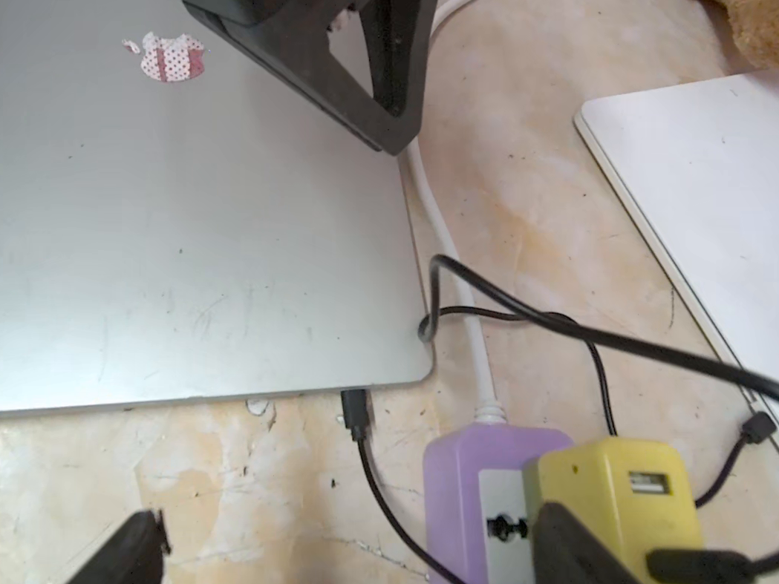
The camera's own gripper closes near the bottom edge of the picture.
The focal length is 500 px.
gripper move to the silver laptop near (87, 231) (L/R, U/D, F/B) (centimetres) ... 10.1 to the left; 1.2 up; 11.9 forward
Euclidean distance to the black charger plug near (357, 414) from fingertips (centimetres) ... 9.6
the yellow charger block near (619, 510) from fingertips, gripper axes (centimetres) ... 7.2 to the right; 2.2 down; 2.8 forward
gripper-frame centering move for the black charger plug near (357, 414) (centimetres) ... 0.6 to the right; 4.4 down
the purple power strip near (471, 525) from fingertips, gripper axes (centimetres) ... 4.3 to the right; 5.5 down; 4.9 forward
